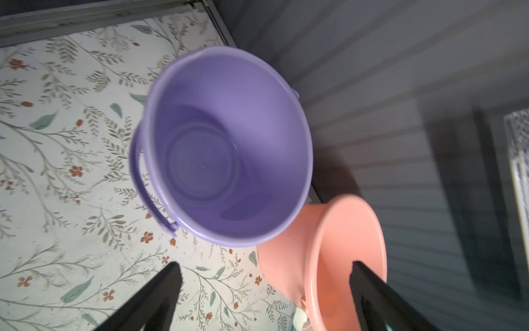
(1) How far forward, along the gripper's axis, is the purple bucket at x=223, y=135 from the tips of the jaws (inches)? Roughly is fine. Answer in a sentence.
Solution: Depth-wise, along the approach, the purple bucket at x=223, y=135 lies in front of the fingers by 12in.
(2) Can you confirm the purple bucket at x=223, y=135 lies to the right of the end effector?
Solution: no
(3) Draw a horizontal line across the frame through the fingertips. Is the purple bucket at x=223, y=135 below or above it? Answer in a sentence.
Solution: In the frame, the purple bucket at x=223, y=135 is above the fingertips.
